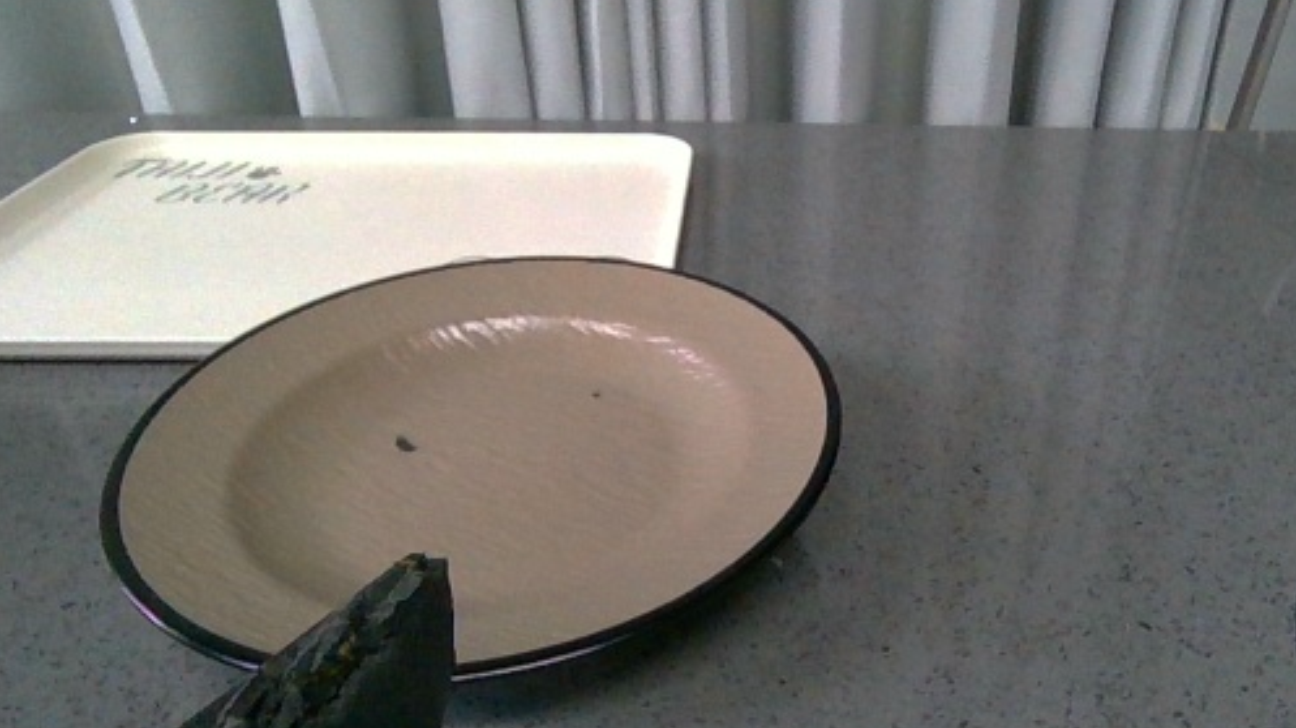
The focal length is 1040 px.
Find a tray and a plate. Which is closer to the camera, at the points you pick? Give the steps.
Tray: at (160, 243), depth ~ 55.2 cm
Plate: at (595, 434), depth ~ 37.0 cm
Comparison: 37.0 < 55.2
Closer to the camera: plate
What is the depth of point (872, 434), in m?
0.406
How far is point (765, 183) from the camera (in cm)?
63.4
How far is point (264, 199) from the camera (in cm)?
60.0
